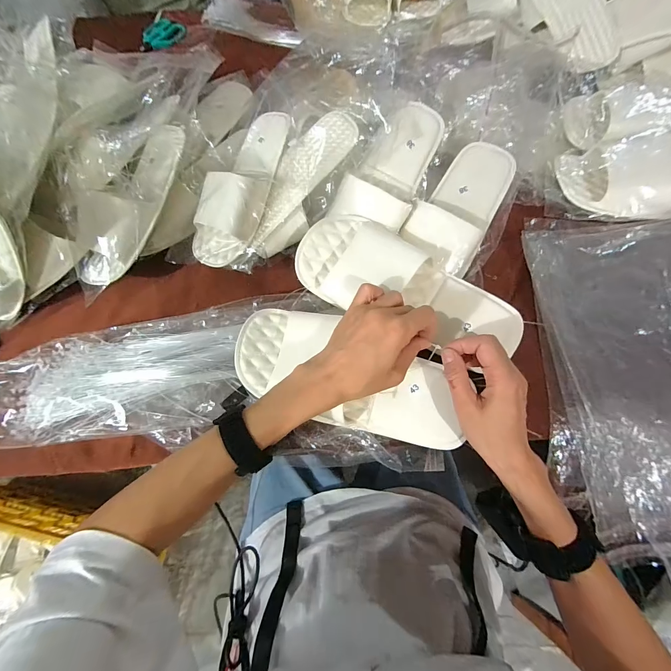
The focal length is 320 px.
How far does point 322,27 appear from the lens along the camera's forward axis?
0.615 m

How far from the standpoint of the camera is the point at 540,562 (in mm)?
288

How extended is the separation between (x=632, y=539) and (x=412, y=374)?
279mm

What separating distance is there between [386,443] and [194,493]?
201 mm

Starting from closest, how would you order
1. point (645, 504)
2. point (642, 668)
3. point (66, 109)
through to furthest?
1. point (642, 668)
2. point (645, 504)
3. point (66, 109)

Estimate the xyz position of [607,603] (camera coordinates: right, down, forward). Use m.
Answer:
(0.222, 0.218, 0.261)

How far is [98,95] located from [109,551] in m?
0.526

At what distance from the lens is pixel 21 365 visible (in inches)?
15.35

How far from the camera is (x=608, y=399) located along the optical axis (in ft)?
1.144

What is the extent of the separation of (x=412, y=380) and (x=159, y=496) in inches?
10.06

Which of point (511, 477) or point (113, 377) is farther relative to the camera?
point (113, 377)

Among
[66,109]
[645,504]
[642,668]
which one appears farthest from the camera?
[66,109]

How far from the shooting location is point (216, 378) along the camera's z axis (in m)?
0.370

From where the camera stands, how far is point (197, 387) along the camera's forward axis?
1.205 feet

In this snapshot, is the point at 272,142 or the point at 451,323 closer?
the point at 451,323

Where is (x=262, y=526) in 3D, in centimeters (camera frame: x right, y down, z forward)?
(-11.7, 30.5, 50.5)

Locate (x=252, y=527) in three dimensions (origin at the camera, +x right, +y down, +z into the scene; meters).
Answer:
(-0.137, 0.316, 0.521)

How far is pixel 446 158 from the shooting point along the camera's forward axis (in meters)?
0.452

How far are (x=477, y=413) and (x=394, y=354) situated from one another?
9.9cm

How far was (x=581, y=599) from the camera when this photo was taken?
0.872ft

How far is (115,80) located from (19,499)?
3.835 feet

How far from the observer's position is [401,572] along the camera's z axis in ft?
1.311

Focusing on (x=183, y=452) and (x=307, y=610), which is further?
(x=307, y=610)
